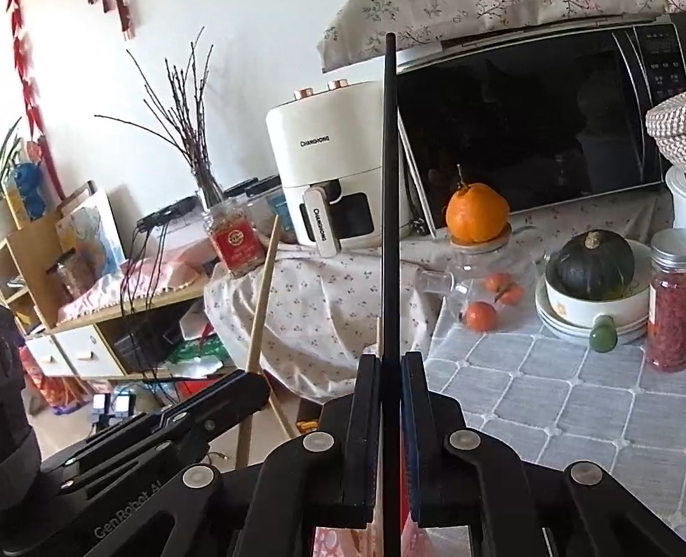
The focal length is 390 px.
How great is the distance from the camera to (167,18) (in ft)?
2.747

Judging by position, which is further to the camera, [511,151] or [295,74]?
[295,74]

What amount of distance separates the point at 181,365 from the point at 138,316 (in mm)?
190

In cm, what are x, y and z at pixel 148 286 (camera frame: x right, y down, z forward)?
(-51.3, 2.3, 93.8)

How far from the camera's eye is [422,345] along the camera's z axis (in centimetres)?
64.8

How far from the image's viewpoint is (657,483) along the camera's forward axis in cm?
21.3

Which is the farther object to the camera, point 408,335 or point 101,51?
point 101,51

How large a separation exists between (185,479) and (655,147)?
24.54 inches

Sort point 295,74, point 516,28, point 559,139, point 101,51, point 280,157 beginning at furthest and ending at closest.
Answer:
point 101,51, point 295,74, point 280,157, point 559,139, point 516,28

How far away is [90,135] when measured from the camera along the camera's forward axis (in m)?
1.082

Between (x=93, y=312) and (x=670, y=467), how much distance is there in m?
1.356

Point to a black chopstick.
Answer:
(389, 200)

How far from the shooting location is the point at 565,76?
16.30 inches

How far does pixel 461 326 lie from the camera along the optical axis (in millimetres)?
537

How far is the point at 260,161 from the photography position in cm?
96.8

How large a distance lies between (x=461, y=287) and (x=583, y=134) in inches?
11.22

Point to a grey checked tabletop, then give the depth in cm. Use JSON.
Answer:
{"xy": [581, 422], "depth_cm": 31.2}

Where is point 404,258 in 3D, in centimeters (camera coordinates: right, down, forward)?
(10.2, -3.2, 63.9)

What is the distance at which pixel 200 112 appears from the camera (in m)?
0.908
